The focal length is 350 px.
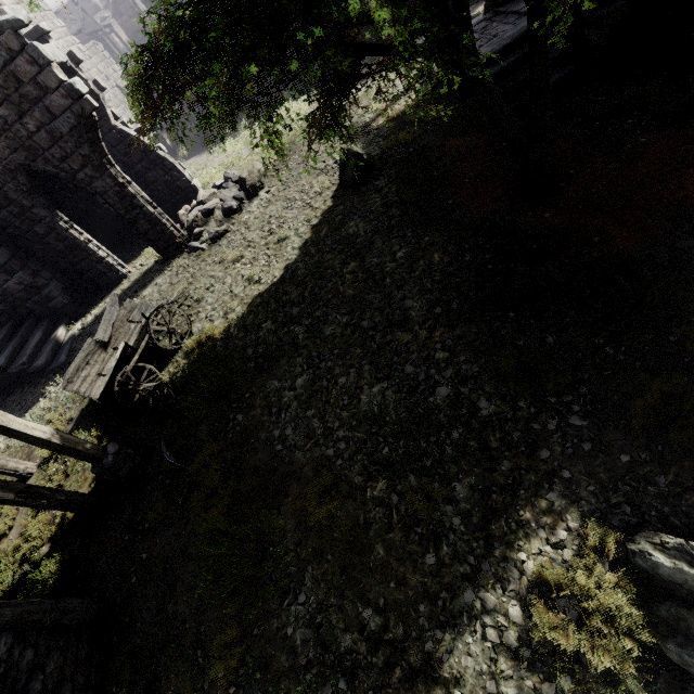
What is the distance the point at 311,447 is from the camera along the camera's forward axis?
664 cm

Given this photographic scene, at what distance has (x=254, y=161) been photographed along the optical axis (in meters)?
16.0

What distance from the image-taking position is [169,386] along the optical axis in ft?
28.3

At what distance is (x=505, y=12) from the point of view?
456 inches

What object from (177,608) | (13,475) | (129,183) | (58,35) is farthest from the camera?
(58,35)

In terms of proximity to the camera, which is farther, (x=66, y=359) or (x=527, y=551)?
(x=66, y=359)

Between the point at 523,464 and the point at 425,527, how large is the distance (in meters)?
1.68

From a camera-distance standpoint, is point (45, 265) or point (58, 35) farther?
point (58, 35)

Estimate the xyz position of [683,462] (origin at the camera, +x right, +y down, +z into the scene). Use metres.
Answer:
(4.16, 1.43, 4.29)

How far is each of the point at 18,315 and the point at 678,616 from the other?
749 inches

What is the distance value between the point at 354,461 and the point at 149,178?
1465 cm

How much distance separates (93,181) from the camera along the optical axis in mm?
11203

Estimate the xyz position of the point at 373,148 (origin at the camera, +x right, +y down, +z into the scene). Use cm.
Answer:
(93, -699, 1220)

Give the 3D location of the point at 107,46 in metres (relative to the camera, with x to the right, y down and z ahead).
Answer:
(-33.51, -42.17, 48.62)

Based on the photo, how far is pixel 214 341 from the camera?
9633 mm

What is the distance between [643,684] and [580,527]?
1.43 meters

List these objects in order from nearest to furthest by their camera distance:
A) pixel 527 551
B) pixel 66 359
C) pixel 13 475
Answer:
1. pixel 527 551
2. pixel 13 475
3. pixel 66 359

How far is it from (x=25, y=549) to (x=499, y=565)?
34.6 ft

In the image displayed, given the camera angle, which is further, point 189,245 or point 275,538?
point 189,245

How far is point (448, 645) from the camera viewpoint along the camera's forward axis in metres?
4.23

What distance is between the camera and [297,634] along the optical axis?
505 centimetres

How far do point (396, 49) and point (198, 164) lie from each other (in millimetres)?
17885

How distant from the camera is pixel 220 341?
952cm
